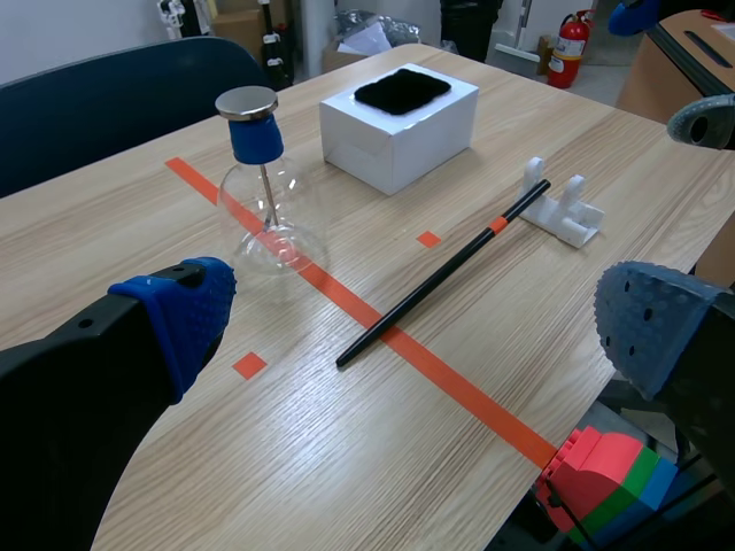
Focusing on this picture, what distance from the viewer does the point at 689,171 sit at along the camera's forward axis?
21.64 inches

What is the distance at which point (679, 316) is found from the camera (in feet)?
0.274

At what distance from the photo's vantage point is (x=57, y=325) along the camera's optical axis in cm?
38.3

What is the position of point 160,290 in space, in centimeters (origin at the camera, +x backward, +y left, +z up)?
(-8.8, 4.1, -0.1)

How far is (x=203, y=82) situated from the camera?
0.667 metres

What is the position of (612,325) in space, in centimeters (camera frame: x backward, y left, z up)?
(-10.4, -5.6, -1.0)

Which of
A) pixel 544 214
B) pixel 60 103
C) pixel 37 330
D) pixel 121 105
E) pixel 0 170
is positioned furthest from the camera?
pixel 121 105

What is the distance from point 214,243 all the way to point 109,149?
0.945 ft

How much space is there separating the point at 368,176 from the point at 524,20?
2.565 meters

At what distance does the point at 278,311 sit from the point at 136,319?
1.035ft

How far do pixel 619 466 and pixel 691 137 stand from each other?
0.181m

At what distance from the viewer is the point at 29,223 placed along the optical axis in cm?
47.7

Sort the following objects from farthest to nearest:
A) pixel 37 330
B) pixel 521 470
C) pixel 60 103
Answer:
pixel 60 103 > pixel 37 330 > pixel 521 470

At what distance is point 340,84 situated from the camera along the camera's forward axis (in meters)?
0.719

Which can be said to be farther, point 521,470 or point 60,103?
point 60,103

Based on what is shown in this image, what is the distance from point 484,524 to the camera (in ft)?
0.908

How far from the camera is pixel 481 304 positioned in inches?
15.79

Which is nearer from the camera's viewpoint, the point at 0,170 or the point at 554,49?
the point at 0,170

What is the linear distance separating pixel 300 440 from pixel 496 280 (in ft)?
0.746

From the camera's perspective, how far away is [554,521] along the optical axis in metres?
0.288

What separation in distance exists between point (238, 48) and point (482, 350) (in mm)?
604

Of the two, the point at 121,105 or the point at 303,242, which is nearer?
the point at 303,242

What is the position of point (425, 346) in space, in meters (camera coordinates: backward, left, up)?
(-0.370, -0.044, -0.051)
